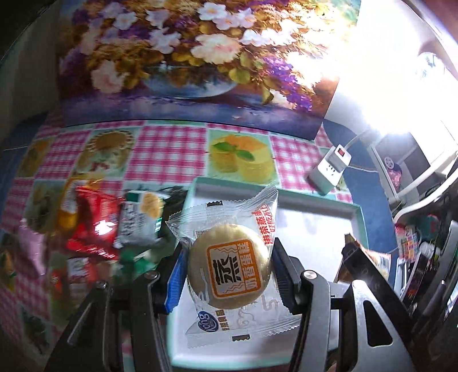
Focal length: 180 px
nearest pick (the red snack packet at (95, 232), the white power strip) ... the red snack packet
